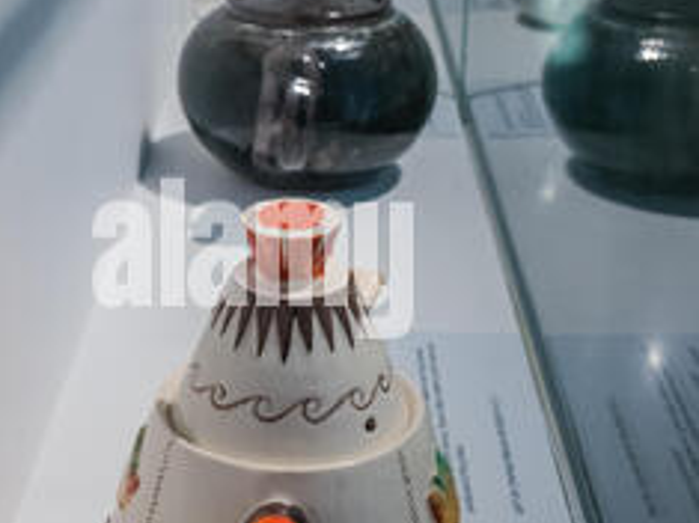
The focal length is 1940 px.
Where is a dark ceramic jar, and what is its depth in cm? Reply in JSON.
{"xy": [307, 81], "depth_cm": 102.6}
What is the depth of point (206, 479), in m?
0.600
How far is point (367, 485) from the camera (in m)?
0.601
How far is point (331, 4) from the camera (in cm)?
105.8
